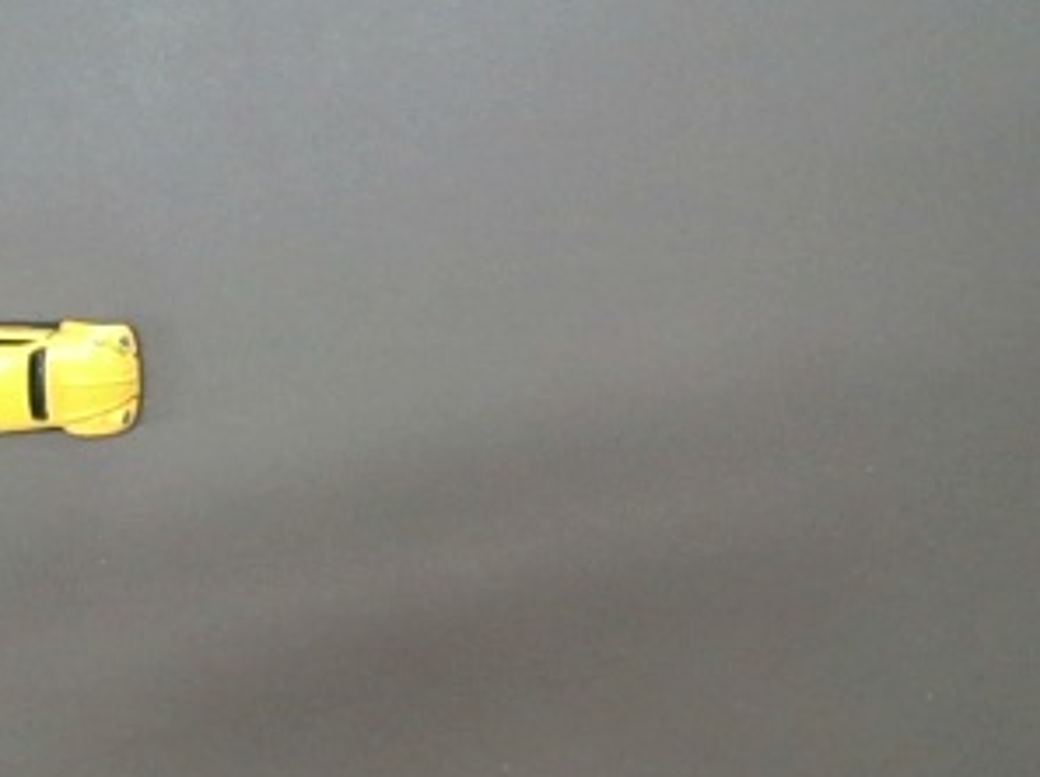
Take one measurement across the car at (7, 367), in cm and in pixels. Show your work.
True span ≈ 4.3 cm
Edge pixels: (7, 327), (7, 432)
Span in the image = 432 − 327 = 105 px
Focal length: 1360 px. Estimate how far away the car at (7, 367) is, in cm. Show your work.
Distance from the camera = focal length × true span ÷ span in the image = 1360 × 4.3 ÷ 105 = 55.7 cm
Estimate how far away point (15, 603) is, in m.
0.596
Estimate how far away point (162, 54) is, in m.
0.564
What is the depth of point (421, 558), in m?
0.598
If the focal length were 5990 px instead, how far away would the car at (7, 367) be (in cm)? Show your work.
Distance from the camera = focal length × true span ÷ span in the image = 5990 × 4.3 ÷ 105 = 245.3 cm
